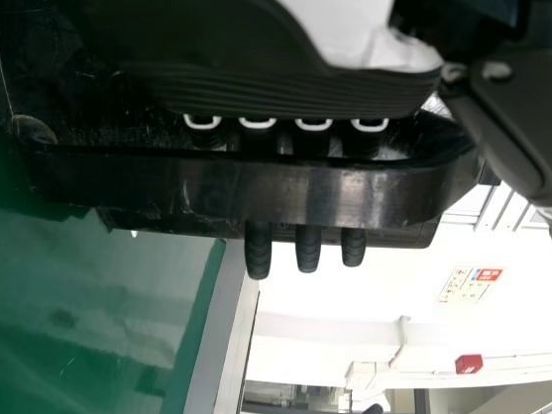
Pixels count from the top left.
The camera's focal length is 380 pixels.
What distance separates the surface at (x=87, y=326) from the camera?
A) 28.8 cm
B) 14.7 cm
A)
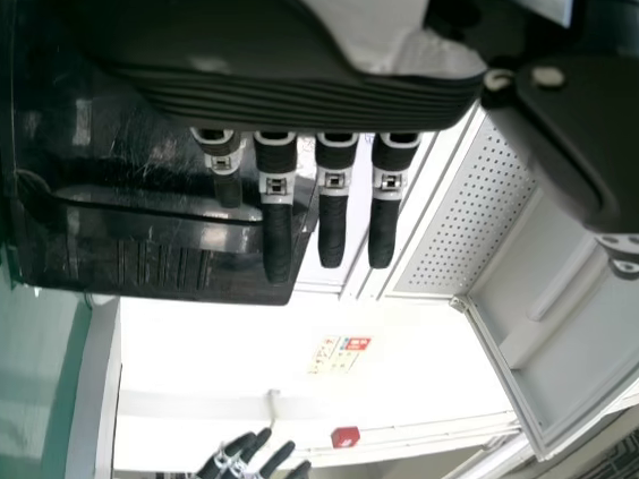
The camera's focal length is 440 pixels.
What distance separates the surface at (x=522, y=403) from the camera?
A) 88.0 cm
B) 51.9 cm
A)
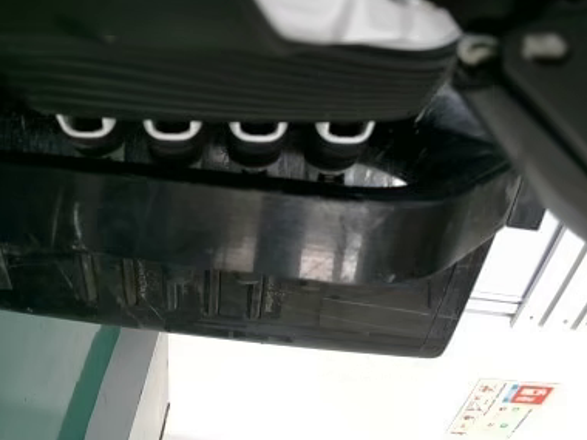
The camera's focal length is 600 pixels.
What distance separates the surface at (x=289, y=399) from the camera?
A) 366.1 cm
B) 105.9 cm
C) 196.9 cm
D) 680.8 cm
B)
